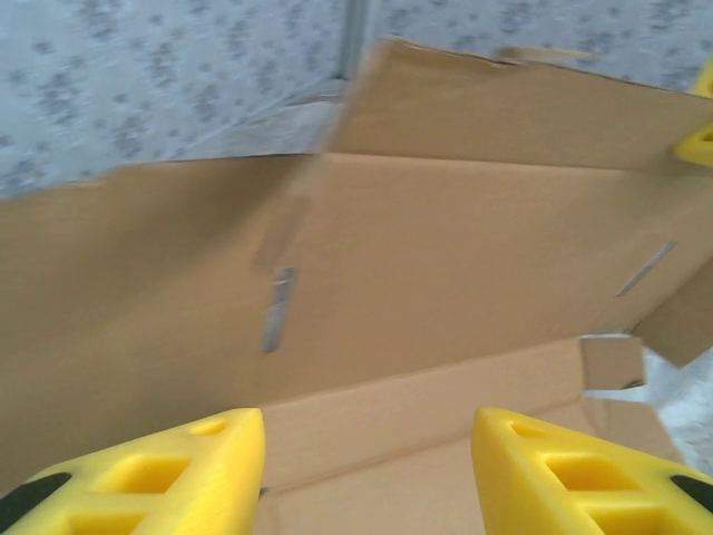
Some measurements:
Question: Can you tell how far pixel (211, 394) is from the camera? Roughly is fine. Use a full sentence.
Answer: The distance from the camera to pixel (211, 394) comes out to 22 cm.

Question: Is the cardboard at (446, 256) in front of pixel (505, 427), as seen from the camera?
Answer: No.

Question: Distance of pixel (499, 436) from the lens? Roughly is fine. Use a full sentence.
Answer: Pixel (499, 436) appears at a camera distance of 8 cm.

